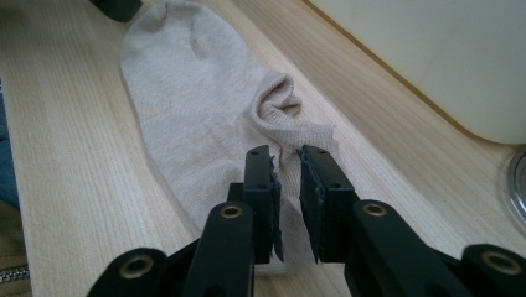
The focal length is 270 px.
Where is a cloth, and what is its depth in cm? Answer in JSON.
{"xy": [217, 107], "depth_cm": 14.6}
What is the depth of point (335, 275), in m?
0.112
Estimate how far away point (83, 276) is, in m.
0.116
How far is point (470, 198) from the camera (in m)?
0.126
